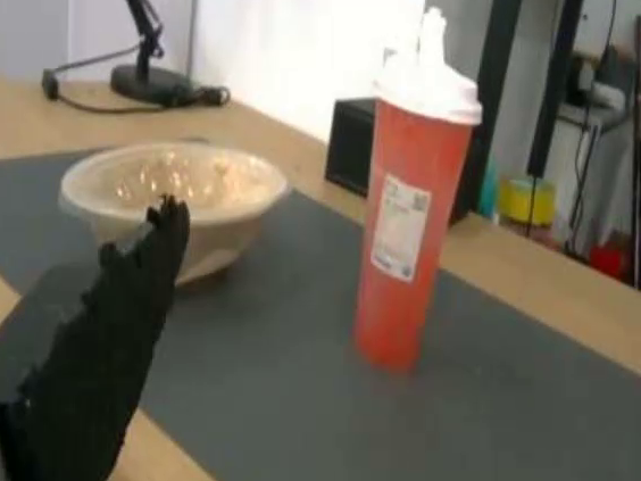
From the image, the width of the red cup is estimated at 6 centimetres.
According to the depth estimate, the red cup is 41 centimetres from the camera.
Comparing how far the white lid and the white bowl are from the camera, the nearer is the white lid.
